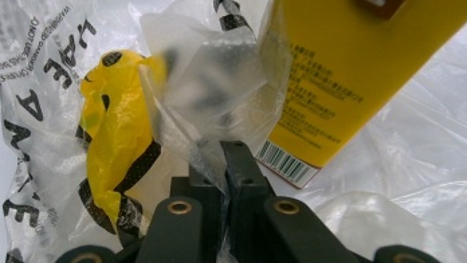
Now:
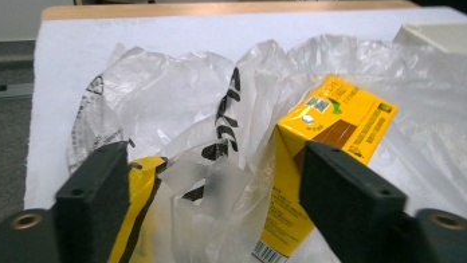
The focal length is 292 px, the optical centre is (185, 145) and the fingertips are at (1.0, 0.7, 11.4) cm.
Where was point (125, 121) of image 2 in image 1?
out of view
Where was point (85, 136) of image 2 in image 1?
[16, 21]
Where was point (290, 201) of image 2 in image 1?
[331, 72]
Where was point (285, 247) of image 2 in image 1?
[316, 154]
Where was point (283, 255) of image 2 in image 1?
[313, 166]
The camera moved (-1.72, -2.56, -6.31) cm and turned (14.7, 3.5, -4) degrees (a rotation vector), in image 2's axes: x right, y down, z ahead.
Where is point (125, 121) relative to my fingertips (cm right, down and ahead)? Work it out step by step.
Match in image 1: out of view, so can't triangulate
Depth ≈ 23.3 cm
Right of the camera = (x - centre x) · depth / focal length = (125 - 185) · 23.3 / 292 = -4.8 cm
Down from the camera = (y - centre y) · depth / focal length = (121 - 145) · 23.3 / 292 = -1.9 cm
Offset = (right, down, depth) - fingertips = (-4.8, -1.9, 23.3) - (1.0, 0.7, 11.4) = (-5.8, -2.6, 11.9) cm
Between the fingers? no
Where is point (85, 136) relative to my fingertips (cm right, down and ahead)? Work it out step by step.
Match in image 1: (16, 21)
Lens distortion: small
With the camera's turn undone = (16, 21) rotated by (-14.7, -3.5, 4) degrees = (12, 88)
Parallax in x = 12 - 85 = -73 px
Pixels from centre = 12 - 185 = -173 px
Depth = (focal length · move right - pixels from centre · move ahead) / parallax = (292 · (-1.72) - (-173) · (-6.31)) / (-73) = (-502.24 - 1091.63) / (-73) = -1593.87 / (-73) = 21.8 cm
Right of the camera = (x - centre x) · depth / focal length = (85 - 185) · 21.8 / 292 = -7.5 cm
Down from the camera = (y - centre y) · depth / focal length = (136 - 145) · 21.8 / 292 = -0.7 cm
Offset = (right, down, depth) - fingertips = (-7.5, -0.7, 21.8) - (1.0, 0.7, 11.4) = (-8.5, -1.4, 10.4) cm
Between the fingers? no
